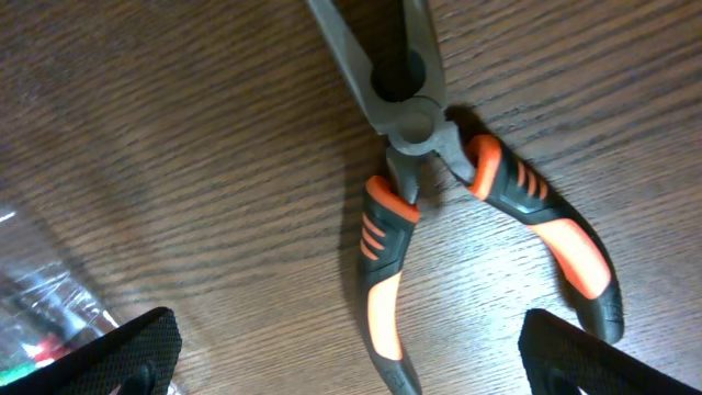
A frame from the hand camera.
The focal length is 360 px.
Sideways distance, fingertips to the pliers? Around 4.4 cm to the right.
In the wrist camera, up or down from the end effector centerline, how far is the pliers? 3.3 cm up relative to the gripper axis.
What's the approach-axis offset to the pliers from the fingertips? 2.1 cm more.
